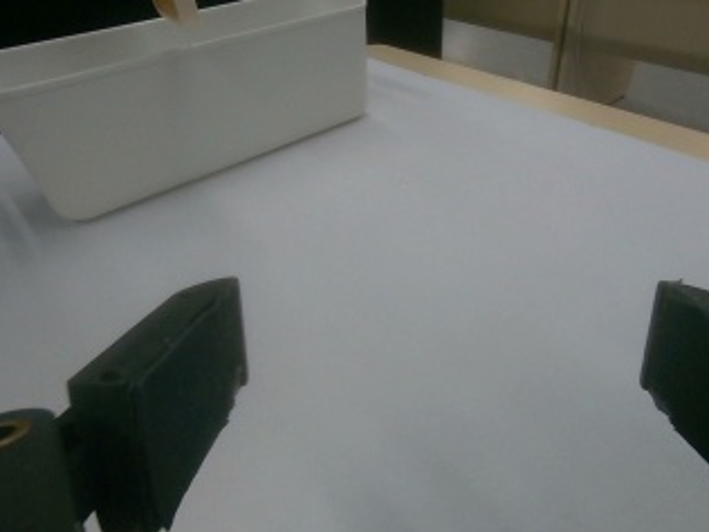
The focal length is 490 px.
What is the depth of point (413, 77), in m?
0.52
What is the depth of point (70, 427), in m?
0.06
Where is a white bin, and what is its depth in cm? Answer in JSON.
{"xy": [131, 106], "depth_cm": 31.0}
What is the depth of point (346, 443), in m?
0.20
